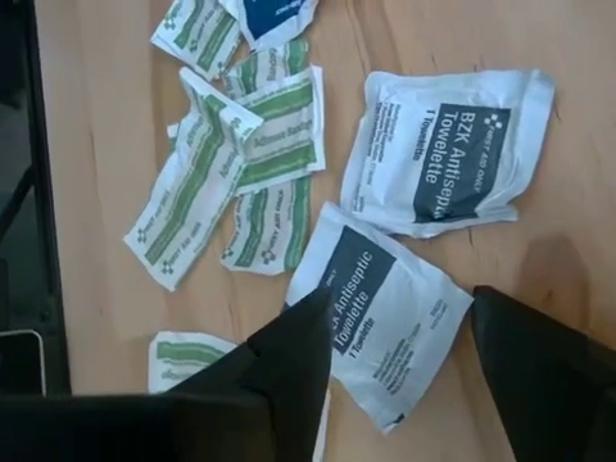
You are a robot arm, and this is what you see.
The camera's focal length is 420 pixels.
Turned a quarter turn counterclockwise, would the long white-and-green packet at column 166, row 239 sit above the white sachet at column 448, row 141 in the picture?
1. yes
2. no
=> 2. no
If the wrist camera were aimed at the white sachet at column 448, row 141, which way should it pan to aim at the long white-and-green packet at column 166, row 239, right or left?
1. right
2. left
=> 2. left
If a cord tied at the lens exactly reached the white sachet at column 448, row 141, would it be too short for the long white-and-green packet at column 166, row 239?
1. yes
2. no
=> 1. yes
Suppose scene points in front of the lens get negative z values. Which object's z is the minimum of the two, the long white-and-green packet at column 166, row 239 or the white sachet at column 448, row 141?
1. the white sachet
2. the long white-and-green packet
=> 2. the long white-and-green packet
